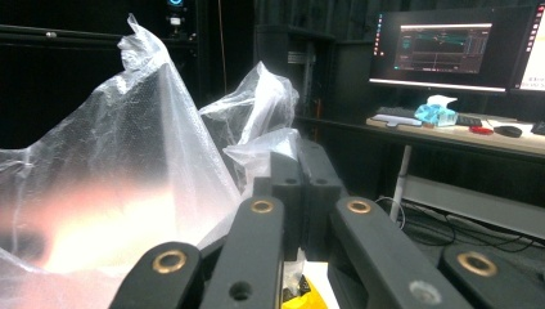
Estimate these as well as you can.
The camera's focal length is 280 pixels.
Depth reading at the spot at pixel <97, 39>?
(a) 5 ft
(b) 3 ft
b
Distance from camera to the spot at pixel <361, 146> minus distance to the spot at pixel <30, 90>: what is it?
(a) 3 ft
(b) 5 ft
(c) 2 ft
a
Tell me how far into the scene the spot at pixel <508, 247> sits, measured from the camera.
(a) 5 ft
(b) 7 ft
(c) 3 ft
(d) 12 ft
a
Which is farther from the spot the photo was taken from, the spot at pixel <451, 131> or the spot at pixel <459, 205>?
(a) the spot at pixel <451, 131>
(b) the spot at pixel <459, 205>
b
